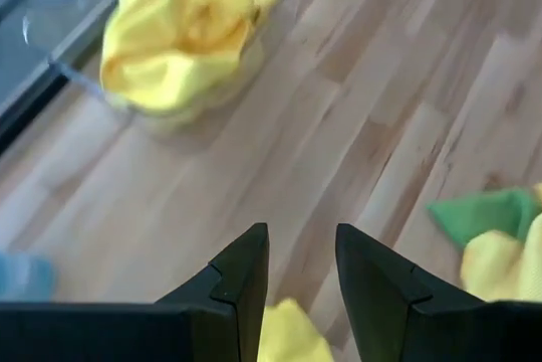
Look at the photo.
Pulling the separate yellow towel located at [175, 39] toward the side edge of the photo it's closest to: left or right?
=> left
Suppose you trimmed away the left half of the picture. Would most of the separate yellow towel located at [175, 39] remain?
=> no
